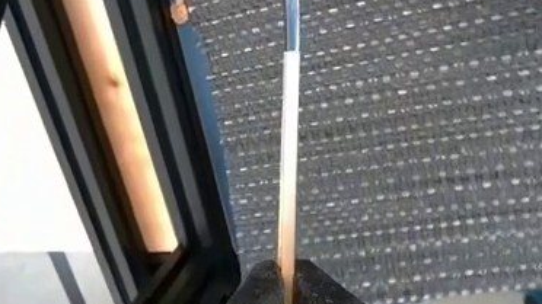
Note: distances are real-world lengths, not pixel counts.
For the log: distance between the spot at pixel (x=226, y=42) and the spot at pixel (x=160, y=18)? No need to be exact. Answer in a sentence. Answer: I get 1 inch.
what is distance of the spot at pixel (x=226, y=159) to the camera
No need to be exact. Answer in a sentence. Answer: Its depth is about 8 inches.
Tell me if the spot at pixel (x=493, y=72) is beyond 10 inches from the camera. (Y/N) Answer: N
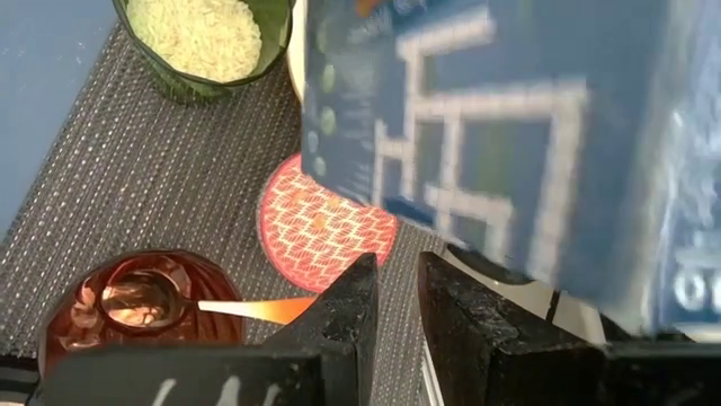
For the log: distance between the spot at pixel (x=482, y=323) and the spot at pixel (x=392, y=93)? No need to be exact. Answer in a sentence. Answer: I get 3 inches.
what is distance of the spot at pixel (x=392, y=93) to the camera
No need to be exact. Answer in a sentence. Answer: Its depth is about 5 inches.
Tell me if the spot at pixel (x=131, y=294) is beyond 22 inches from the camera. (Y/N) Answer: N
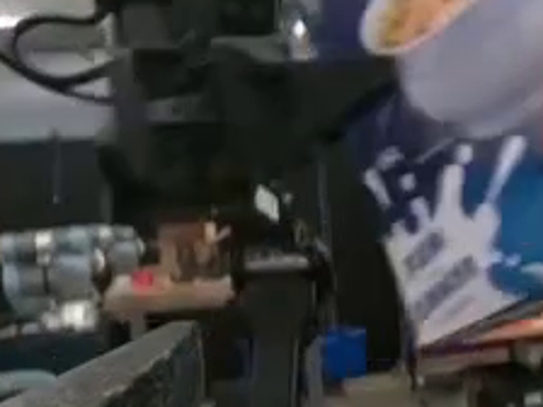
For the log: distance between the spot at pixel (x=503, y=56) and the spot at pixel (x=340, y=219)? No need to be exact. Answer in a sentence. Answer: I get 155 inches.
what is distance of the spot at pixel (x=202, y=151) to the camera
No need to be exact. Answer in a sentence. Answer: Its depth is about 14 inches.
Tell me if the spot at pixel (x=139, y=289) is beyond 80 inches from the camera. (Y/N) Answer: Y
